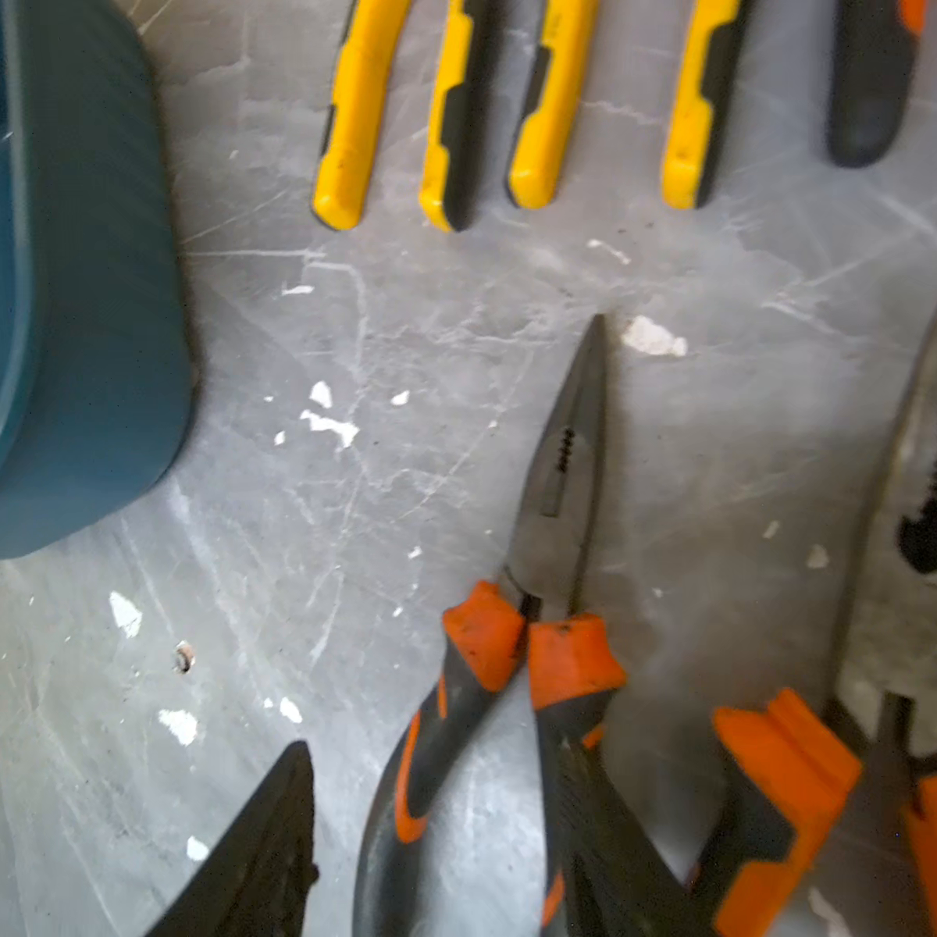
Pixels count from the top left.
Q1. how much sideways and how much vertical for the gripper to target the yellow-and-black pliers at pixel (535, 190)
A1. 28 millimetres right; 88 millimetres up

Q2. how much sideways and how much vertical for the gripper to target the dark teal storage box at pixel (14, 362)
A2. 110 millimetres left; 50 millimetres up

Q3. How far in the gripper's pointing direction does the dark teal storage box lie beyond the fingertips?
A3. 73 millimetres

Q4. Ignoring left-right and up-down, how far ahead of the fingers along the gripper's pointing direction is the yellow-and-black pliers at pixel (535, 190)?
A4. 93 millimetres

